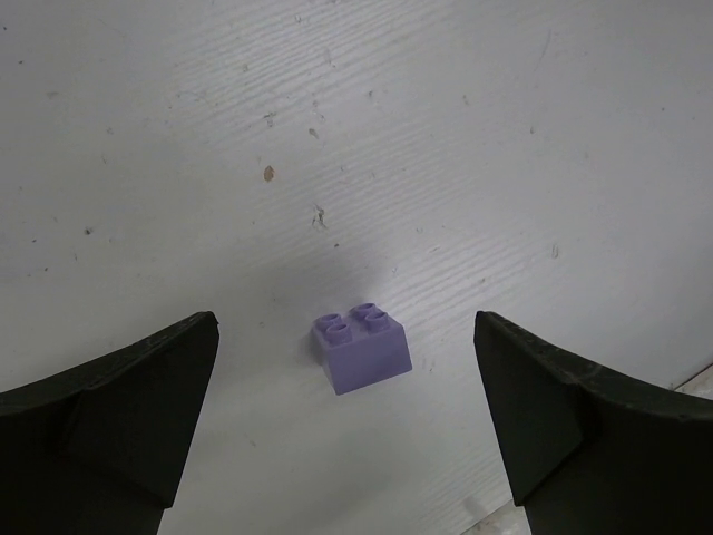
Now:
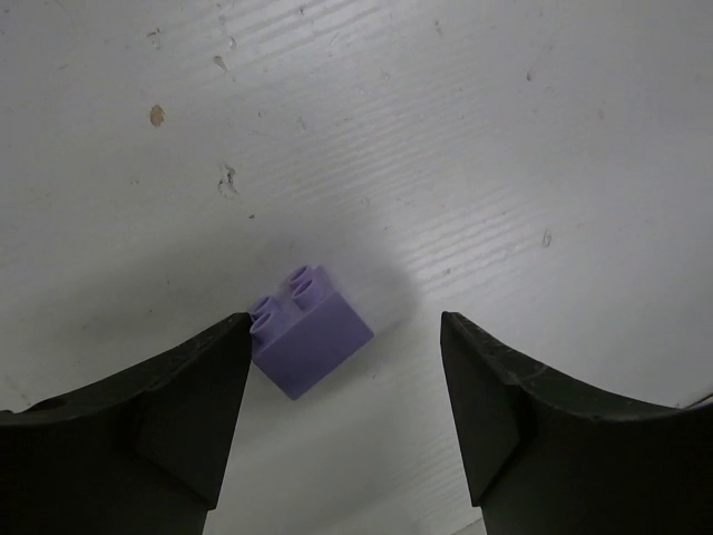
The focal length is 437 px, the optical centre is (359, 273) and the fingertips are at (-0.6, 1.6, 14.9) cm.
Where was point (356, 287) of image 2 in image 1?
[414, 297]
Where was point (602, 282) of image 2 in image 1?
[601, 284]
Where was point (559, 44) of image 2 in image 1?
[551, 106]
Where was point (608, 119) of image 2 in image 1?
[593, 158]
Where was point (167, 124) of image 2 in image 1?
[276, 179]
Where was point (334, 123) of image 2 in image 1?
[395, 172]
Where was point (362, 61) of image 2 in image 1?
[413, 127]
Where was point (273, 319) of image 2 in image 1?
[344, 329]
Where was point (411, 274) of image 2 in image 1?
[455, 284]
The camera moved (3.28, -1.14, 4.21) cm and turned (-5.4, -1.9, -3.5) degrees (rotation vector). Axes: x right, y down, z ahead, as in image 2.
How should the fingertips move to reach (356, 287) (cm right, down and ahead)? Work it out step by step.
Match in image 1: (414, 297)
Lens distortion: small
Corrected for the turn = (414, 297) rotated by (5.4, 1.9, 3.5) degrees = (428, 260)
Disparity in x = 428 - 356 = 72 px
Pixels from centre = 428 - 359 = 69 px
Depth = (focal length * move right - pixels from centre * move ahead) / disparity = (437 * 3.28 - 69 * 4.21) / 72 = (1433.36 - 290.49) / 72 = 1142.87 / 72 = 15.9 cm
Right of the camera = (x - centre x) * depth / focal length = (356 - 359) * 15.9 / 437 = -0.1 cm
Down from the camera = (y - centre y) * depth / focal length = (287 - 273) * 15.9 / 437 = 0.5 cm
Offset = (right, down, depth) - fingertips = (-0.1, 0.5, 15.9) - (-0.6, 1.6, 14.9) = (0.5, -1.1, 1.0) cm
If I closed now, would that point be between the fingertips? maybe
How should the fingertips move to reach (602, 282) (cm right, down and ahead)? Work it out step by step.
Match in image 1: (601, 284)
Lens distortion: small
Corrected for the turn = (601, 284) rotated by (5.4, 1.9, 3.5) degrees = (621, 258)
Disparity in y = 258 - 282 = -24 px
Pixels from centre = 258 - 273 = -15 px
Depth = (focal length * move down - pixels from centre * move ahead) / disparity = (437 * (-1.14) - (-15) * 4.21) / (-24) = (-498.18 - (-63.15)) / (-24) = -435.03 / (-24) = 18.1 cm
Right of the camera = (x - centre x) * depth / focal length = (602 - 359) * 18.1 / 437 = 10.1 cm
Down from the camera = (y - centre y) * depth / focal length = (282 - 273) * 18.1 / 437 = 0.4 cm
Offset = (right, down, depth) - fingertips = (10.1, 0.4, 18.1) - (-0.6, 1.6, 14.9) = (10.7, -1.2, 3.2) cm
If I closed now, would that point be between the fingertips? no
